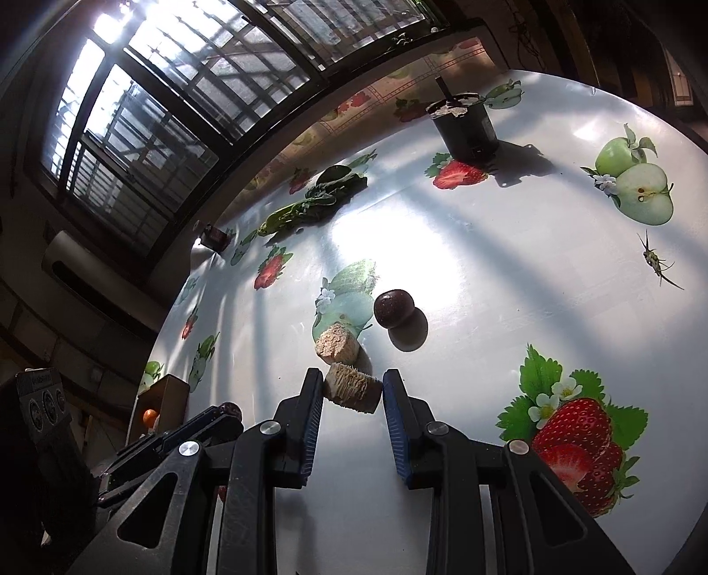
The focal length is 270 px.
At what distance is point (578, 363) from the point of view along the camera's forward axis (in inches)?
3.80

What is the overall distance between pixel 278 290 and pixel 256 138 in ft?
4.00

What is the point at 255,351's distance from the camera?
270 mm

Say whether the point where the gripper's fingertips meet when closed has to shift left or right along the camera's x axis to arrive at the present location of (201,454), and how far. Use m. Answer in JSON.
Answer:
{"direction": "left", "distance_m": 0.047}

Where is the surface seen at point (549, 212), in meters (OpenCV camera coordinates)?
(0.142, -0.066, 0.146)

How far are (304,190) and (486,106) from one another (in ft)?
1.15

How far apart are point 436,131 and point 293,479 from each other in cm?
40.3

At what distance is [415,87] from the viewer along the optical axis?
0.37 metres

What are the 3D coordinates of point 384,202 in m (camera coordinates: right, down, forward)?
(0.037, -0.111, 0.277)

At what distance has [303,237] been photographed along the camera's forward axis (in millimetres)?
350

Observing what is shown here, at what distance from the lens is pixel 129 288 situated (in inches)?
61.65

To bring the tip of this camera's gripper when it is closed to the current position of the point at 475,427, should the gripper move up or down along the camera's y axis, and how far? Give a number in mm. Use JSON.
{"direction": "down", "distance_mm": 25}

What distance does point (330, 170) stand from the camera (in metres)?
0.35

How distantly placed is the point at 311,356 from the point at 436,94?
48.5 centimetres

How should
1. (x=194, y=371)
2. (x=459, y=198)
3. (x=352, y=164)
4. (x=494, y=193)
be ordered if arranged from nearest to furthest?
1. (x=494, y=193)
2. (x=459, y=198)
3. (x=194, y=371)
4. (x=352, y=164)

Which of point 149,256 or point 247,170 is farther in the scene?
point 149,256

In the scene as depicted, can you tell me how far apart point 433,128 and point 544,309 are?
12.72 inches

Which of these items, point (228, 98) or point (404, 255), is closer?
point (404, 255)

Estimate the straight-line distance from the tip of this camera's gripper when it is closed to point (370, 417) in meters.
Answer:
0.04

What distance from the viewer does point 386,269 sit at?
218 millimetres

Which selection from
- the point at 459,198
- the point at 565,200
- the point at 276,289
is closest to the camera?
the point at 565,200

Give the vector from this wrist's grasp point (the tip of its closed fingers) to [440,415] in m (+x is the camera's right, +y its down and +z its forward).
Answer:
(0.047, 0.022, 0.001)

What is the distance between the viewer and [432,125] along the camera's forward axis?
12.76 inches

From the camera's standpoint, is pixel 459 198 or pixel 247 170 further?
pixel 247 170

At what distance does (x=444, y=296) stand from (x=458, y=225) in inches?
2.62

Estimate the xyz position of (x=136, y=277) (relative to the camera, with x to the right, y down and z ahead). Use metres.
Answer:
(-1.706, -0.225, 1.680)

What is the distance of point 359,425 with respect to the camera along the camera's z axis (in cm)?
15.7
